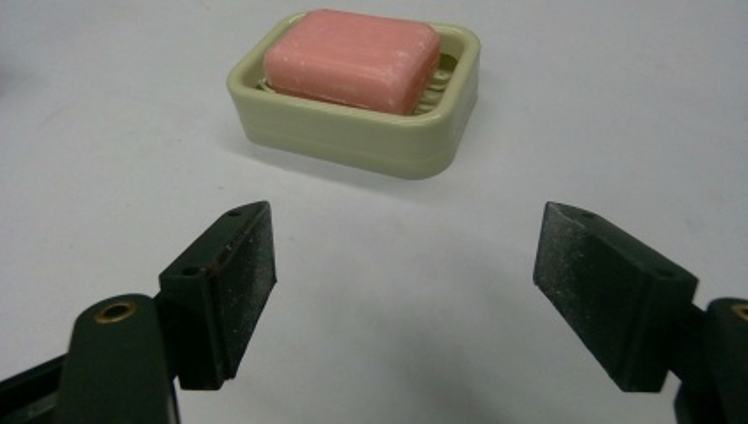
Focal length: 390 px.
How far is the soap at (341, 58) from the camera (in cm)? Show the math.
True size ≈ 8.0 cm
Endpoints: (270, 48), (433, 71)
Size in pixels = √((433 - 270)² + (71 - 48)²) = 165 px
Distance from the camera = focal length × true size / size in pixels = 390 × 8.0 / 165 = 18.9 cm
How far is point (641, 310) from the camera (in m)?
0.069
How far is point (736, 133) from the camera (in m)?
0.186
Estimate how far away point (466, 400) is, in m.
0.131
